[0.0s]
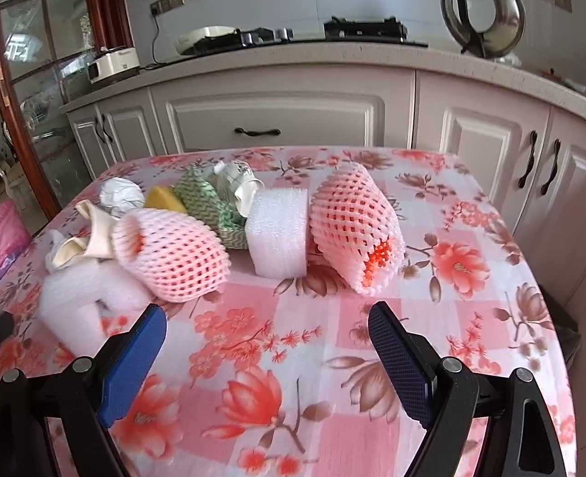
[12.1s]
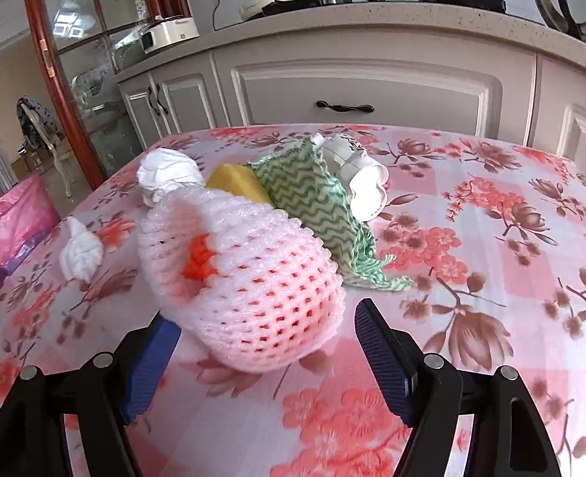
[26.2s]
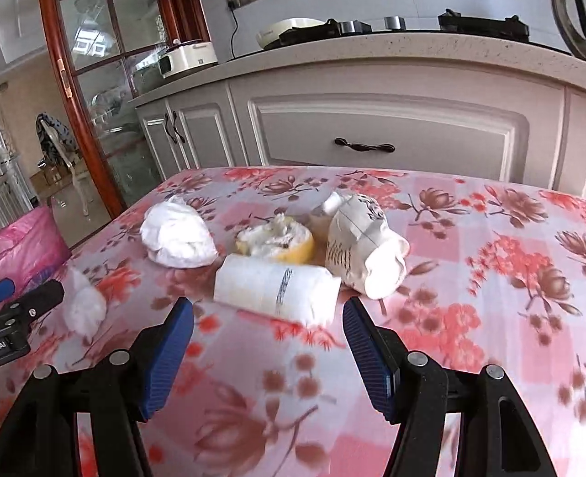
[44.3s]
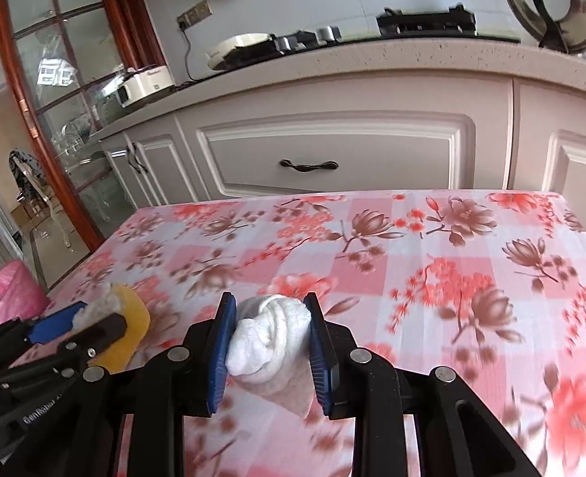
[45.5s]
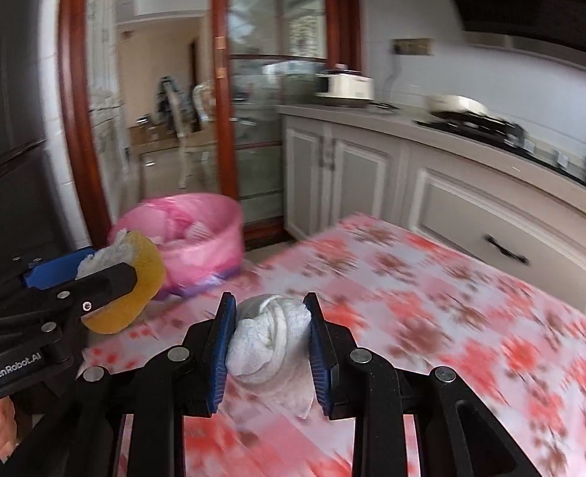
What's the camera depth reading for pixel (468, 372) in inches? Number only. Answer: 10.3
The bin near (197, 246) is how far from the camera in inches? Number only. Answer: 14.6
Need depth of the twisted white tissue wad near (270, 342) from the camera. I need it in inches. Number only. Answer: 3.8
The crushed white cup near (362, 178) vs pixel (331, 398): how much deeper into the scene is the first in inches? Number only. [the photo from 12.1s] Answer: 3.1
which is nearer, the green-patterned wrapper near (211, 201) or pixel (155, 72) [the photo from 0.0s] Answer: green-patterned wrapper near (211, 201)
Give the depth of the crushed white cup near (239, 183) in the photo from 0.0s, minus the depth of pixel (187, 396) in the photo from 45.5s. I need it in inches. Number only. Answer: 10.6
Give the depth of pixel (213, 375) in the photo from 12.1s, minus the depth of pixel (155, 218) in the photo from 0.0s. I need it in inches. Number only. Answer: -1.8
